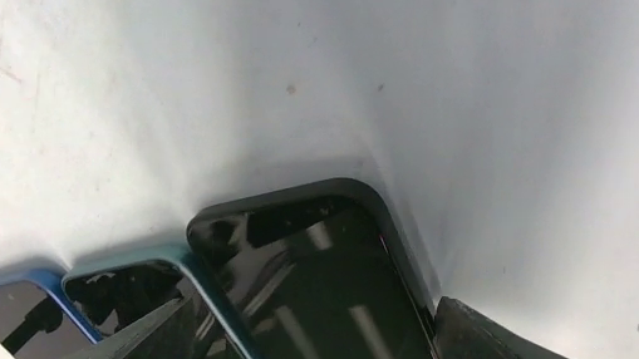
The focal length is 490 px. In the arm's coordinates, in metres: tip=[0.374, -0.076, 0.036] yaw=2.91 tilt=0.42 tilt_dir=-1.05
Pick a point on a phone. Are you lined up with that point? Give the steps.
Phone: pixel (316, 273)
Going straight down, the gripper lands at: (323, 288)
Offset right in the image ≈ -0.002 m
Offset up in the image ≈ 0.006 m
Image right, in the arm's axes = (cos(yaw), sin(yaw)) = (cos(2.91), sin(2.91)) = (-0.973, 0.230)
Image up, in the arm's axes = (-sin(yaw), cos(yaw)) = (-0.230, -0.973)
Move = offset right × image right + offset up × image up = -0.002 × (-0.973, 0.230) + 0.006 × (-0.230, -0.973) = (0.001, -0.006) m
Goal = tip + move = (0.374, -0.076) + (0.001, -0.006) = (0.375, -0.082) m
Distance to move = √(0.001² + (-0.006)²) = 0.006 m
Lined up (within 0.02 m)? 0.006 < 0.02, so yes
